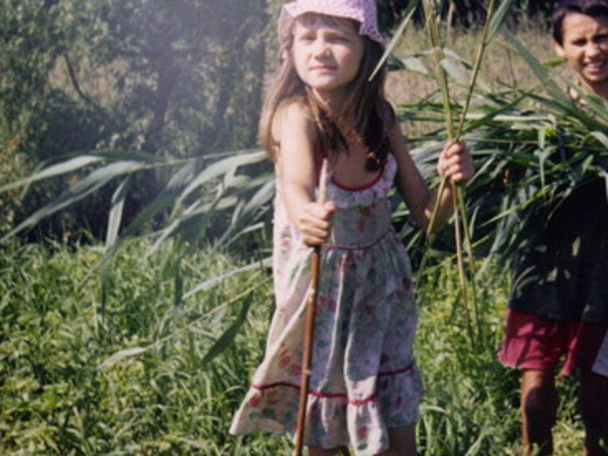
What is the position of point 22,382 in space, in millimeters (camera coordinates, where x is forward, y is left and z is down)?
(4074, 842, 464)

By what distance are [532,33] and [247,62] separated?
17.8ft

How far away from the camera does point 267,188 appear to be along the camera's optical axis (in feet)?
10.5

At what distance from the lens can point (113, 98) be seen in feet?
26.1

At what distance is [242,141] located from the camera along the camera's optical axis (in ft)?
25.1

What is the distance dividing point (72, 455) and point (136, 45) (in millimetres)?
4213

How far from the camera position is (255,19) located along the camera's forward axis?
7.65 metres

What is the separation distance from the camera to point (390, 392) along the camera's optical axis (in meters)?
2.80

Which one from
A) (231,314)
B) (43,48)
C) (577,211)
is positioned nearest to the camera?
(577,211)

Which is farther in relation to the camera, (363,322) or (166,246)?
(166,246)

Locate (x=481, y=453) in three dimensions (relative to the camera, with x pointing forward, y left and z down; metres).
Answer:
(3.45, -0.47, 0.59)

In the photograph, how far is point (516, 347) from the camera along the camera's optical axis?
337 cm

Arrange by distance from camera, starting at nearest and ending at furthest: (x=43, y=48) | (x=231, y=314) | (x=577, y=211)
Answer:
(x=577, y=211)
(x=231, y=314)
(x=43, y=48)

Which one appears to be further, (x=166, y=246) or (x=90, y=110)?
(x=90, y=110)

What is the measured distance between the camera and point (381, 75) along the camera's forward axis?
111 inches

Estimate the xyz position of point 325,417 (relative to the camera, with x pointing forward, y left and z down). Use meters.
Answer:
(2.80, -0.05, 0.40)

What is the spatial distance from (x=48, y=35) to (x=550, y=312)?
4.89m

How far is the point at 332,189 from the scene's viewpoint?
2.74m

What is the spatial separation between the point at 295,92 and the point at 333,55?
13cm

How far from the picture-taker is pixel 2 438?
13.1ft

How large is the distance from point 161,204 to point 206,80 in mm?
4758

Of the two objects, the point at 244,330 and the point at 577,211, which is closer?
the point at 577,211

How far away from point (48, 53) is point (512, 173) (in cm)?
468
